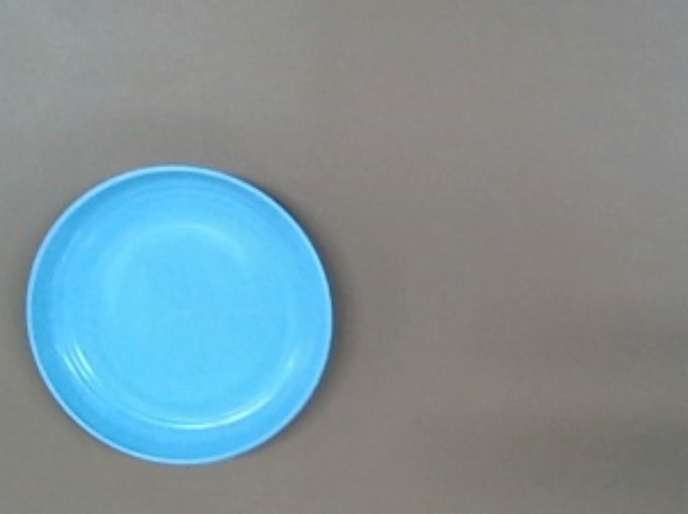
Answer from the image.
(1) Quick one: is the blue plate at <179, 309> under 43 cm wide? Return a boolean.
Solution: true
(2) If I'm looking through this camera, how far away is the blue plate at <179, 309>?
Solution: approx. 592 mm
